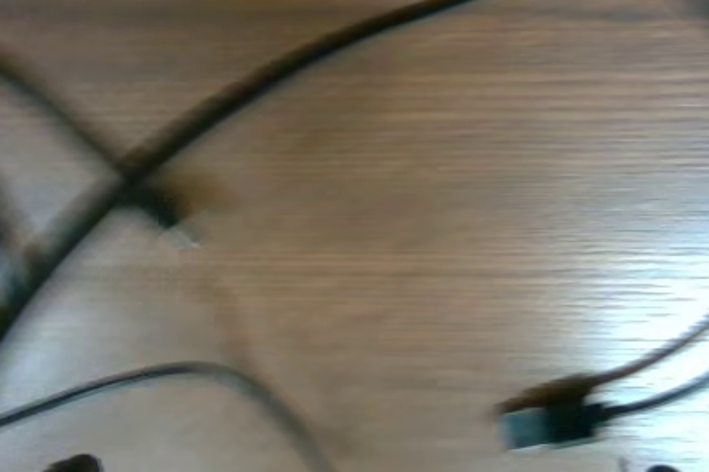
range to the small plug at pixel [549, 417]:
18 centimeters
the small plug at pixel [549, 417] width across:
3 centimeters
